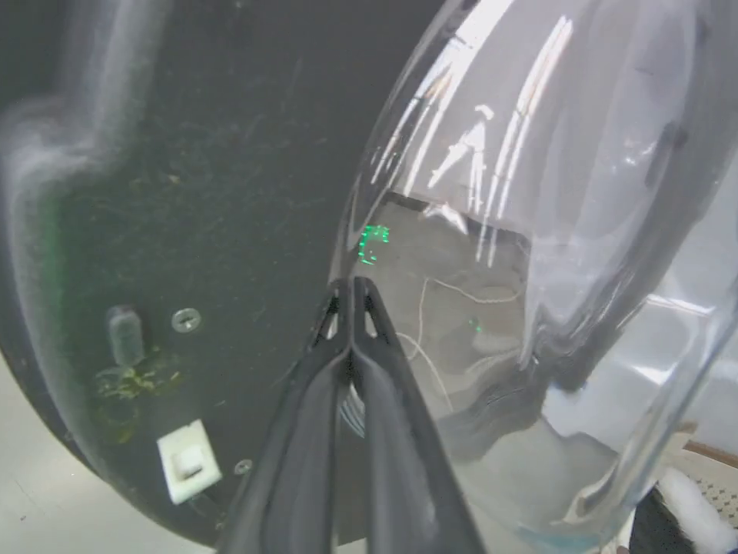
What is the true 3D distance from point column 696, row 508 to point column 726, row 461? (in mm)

Around 77 mm.

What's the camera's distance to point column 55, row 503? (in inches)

It's roughly 22.7 in from the lens.

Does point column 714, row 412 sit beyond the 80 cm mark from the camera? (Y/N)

N.

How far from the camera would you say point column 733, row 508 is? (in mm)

Looks like 439 mm.

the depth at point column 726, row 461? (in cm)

Point column 726, row 461 sits about 43.0 cm away.

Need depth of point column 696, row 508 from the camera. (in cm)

The camera is 40.2 cm from point column 696, row 508.

